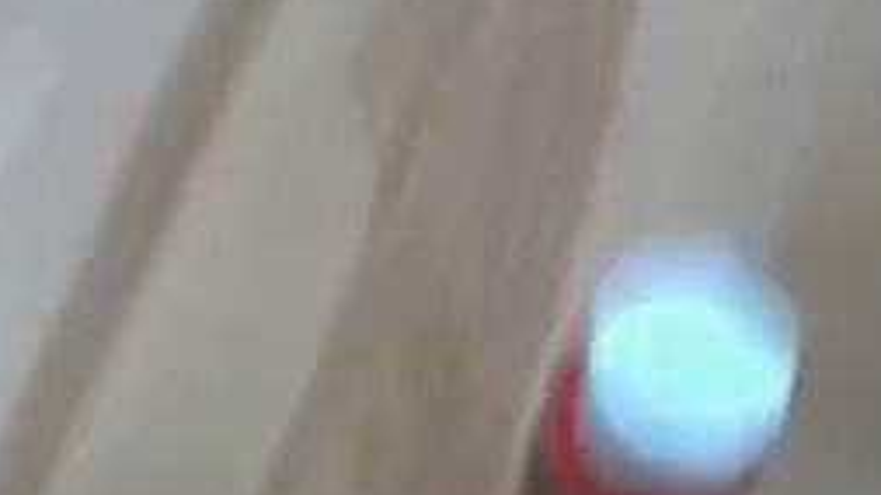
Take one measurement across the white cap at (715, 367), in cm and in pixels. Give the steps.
True size ≈ 2.7 cm
Edge pixels: (586, 367), (795, 367)
Size in the image = 795 - 586 = 209 px
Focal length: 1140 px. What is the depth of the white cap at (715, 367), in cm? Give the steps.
Depth = focal length · true size / size in the image = 1140 · 2.7 / 209 = 14.7 cm
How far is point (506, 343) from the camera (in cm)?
25.4
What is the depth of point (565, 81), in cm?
27.5
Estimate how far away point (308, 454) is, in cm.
24.6
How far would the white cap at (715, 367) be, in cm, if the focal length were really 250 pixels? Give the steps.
Depth = focal length · true size / size in the image = 250 · 2.7 / 209 = 3.2 cm
